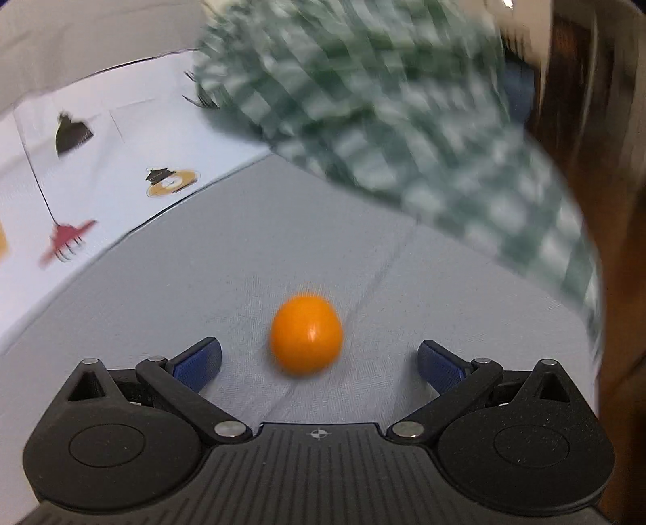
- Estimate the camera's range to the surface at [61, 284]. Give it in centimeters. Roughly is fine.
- 19 centimeters
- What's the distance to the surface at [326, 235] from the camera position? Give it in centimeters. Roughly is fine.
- 24 centimeters
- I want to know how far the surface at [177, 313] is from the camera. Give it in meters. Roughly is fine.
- 0.18 meters
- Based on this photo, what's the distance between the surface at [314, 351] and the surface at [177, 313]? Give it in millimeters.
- 100 millimeters
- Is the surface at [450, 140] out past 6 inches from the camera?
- Yes
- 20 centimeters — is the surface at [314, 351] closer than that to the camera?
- Yes
